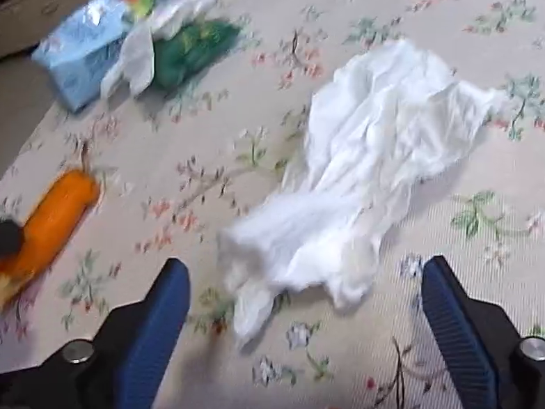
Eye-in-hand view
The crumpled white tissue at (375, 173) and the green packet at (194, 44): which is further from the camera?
the green packet
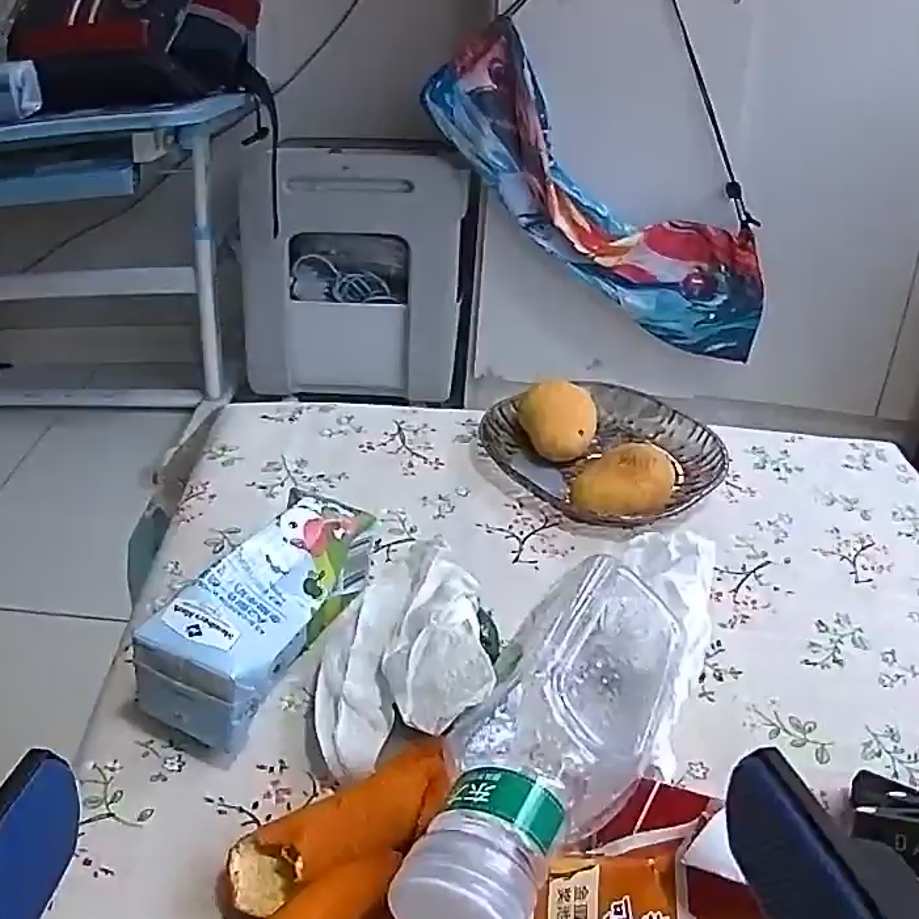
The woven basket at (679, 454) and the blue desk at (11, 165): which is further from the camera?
the blue desk
